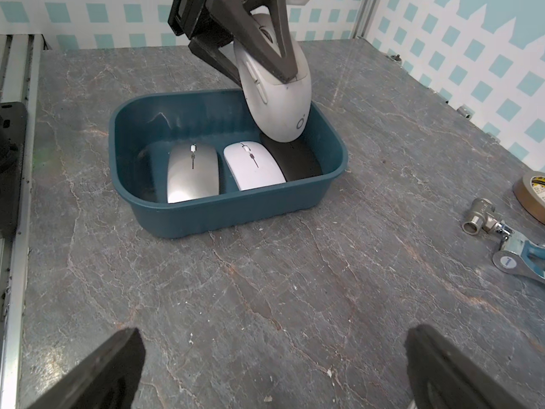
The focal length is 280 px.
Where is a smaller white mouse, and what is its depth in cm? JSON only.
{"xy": [251, 162], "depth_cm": 34.7}
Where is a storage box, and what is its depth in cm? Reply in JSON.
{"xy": [158, 120], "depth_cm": 35.7}
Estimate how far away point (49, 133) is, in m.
0.361
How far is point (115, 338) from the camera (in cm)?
8.9
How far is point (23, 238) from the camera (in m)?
0.269
